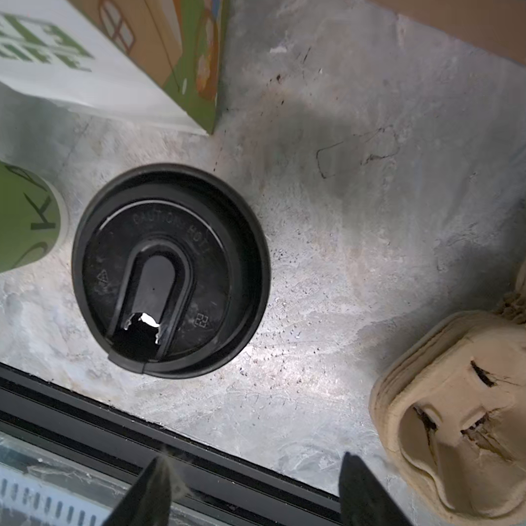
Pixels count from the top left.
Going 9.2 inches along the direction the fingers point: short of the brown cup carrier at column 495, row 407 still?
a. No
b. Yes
a
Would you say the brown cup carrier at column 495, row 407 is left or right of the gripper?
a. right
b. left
a
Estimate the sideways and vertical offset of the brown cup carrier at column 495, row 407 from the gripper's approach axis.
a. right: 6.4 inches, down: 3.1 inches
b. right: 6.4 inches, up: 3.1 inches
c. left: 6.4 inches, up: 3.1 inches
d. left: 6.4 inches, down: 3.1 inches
a
